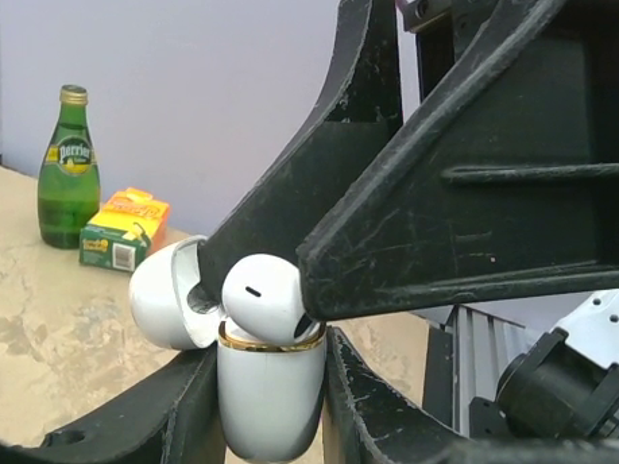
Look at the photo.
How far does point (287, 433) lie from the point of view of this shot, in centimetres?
10.1 cm
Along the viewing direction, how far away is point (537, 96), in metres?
0.111 m
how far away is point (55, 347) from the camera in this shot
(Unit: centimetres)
47.9 cm
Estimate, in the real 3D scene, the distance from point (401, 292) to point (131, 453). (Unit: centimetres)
5.2 cm
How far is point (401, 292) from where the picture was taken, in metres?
0.094 m
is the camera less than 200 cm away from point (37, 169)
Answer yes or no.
yes
